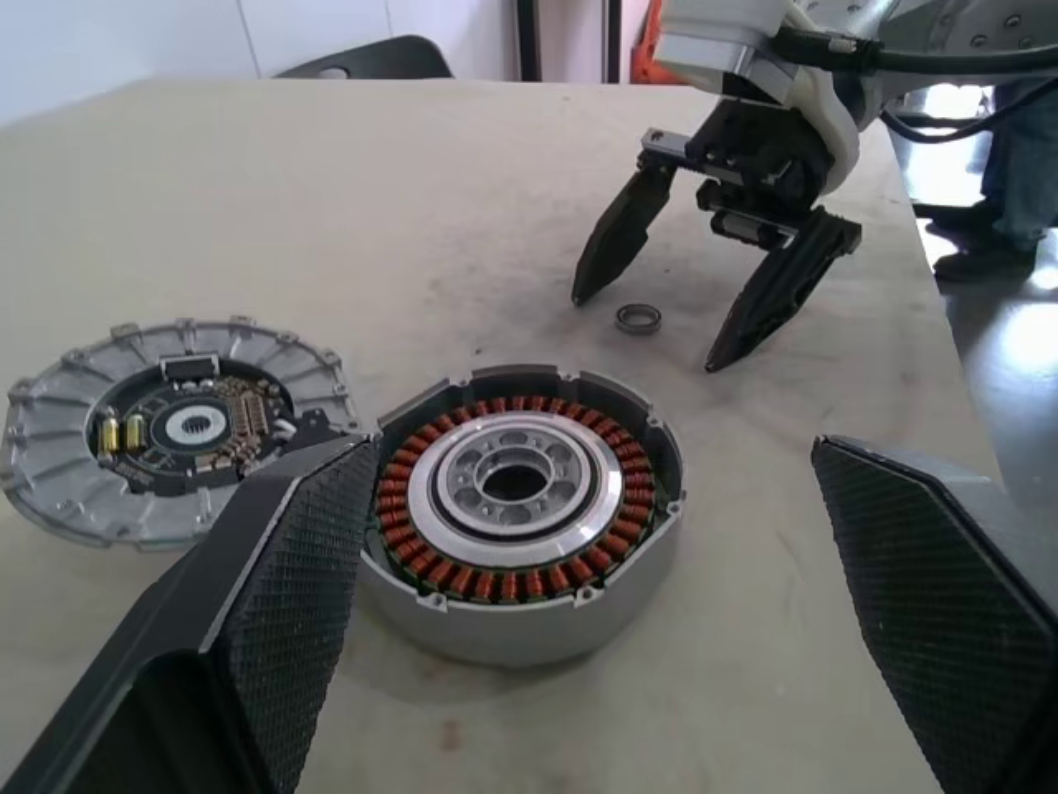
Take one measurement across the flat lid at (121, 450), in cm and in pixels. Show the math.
Actual size ≈ 8.2 cm
Opposite edges: (20, 509), (308, 344)
Size in pixels = √((308 - 20)² + (509 - 344)²) = 332 px
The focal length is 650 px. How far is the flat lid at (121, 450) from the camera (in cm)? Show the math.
Depth = focal length · actual size / size in pixels = 650 · 8.2 / 332 = 16.1 cm
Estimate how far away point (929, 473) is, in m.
0.077
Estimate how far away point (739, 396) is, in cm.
23.8
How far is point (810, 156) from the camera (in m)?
0.242
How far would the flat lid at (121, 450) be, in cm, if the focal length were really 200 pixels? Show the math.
Depth = focal length · actual size / size in pixels = 200 · 8.2 / 332 = 4.9 cm
